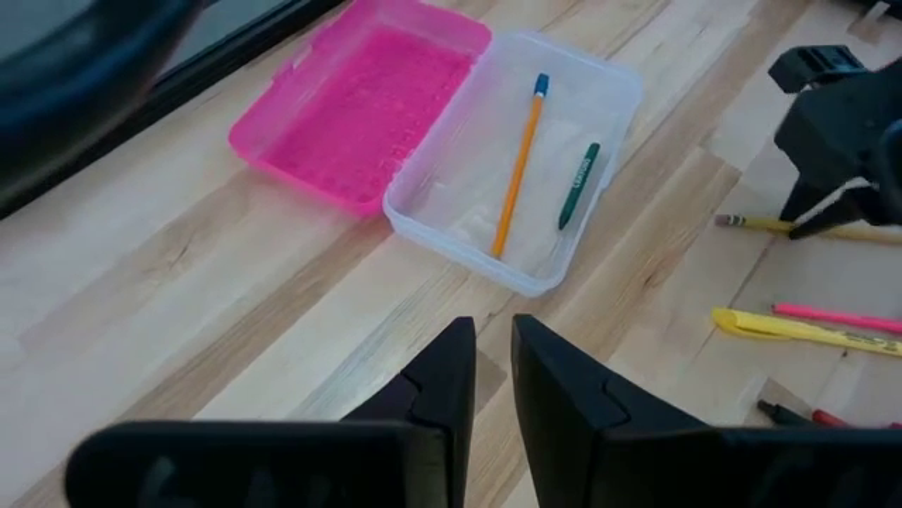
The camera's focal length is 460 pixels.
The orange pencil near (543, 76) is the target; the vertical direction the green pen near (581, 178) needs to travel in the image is up.
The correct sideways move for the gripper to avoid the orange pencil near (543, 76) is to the left.
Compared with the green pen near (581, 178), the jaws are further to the left in the image.
